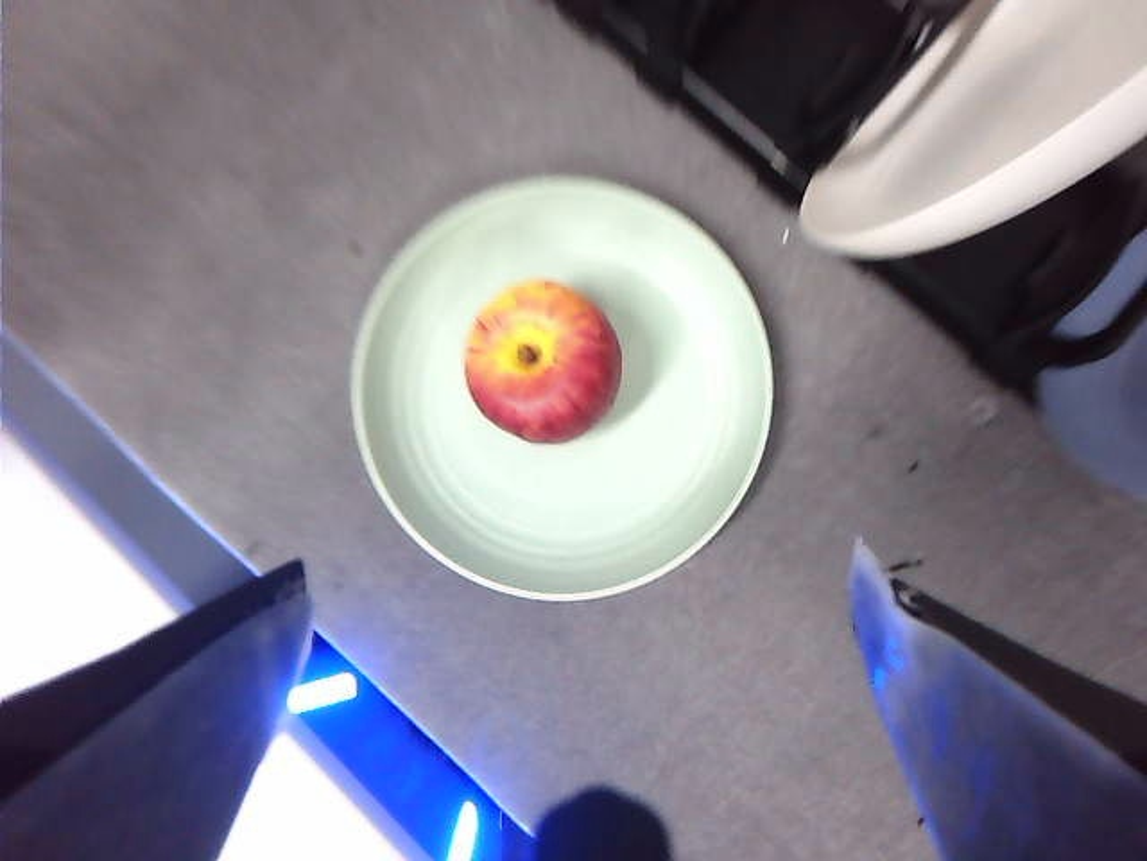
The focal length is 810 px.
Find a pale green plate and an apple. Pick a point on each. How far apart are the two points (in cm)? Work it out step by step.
Pale green plate: at (592, 515), depth ≈ 39.8 cm
Apple: at (543, 350), depth ≈ 34.2 cm
Gap in the image plane ≈ 7.9 cm
Depth gap = 39.8 − 34.2 = 5.6 cm
Straight-line distance = √(gap in the image plane² + depth gap²) = √(7.9² + 5.6²) = 9.7 cm
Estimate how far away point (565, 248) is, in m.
0.410
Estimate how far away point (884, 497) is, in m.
0.400
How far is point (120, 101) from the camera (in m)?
0.425
